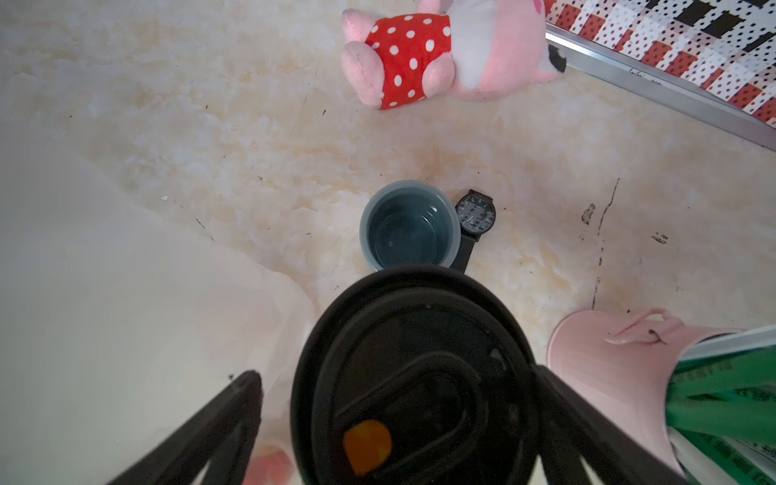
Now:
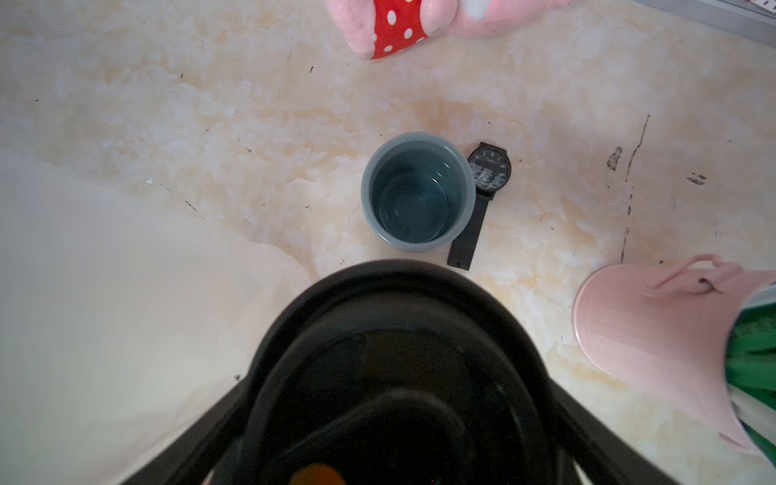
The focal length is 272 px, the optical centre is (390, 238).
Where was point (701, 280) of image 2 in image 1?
[650, 331]
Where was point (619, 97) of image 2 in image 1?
[593, 160]
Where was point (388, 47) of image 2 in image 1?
[393, 103]
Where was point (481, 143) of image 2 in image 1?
[471, 190]
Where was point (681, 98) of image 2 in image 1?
[646, 166]
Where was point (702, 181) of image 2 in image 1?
[664, 240]
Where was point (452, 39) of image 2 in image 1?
[450, 98]
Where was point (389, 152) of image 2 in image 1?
[388, 194]
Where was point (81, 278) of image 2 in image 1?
[86, 282]
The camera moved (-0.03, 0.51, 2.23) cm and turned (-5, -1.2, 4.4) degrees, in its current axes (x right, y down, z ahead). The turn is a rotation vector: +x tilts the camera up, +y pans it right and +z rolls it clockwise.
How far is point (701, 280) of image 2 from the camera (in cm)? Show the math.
In image 1: (650, 331)
Lens distortion: small
Corrected for the turn = (650, 331) rotated by (5, 1.2, -4.4) degrees = (661, 287)
Shift in x = 661 - 701 = -40 px
Pixels from centre = 661 - 390 = 271 px
Depth = (focal length · move right - pixels from centre · move ahead) / shift = (272 · (-0.03) - 271 · 2.23) / (-40) = (-8.16 - 604.33) / (-40) = -612.49 / (-40) = 15.3 cm
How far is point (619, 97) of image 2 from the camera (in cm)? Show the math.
In image 1: (593, 160)
Lens distortion: small, but non-square pixels can throw off triangulation
Depth ≈ 25.7 cm
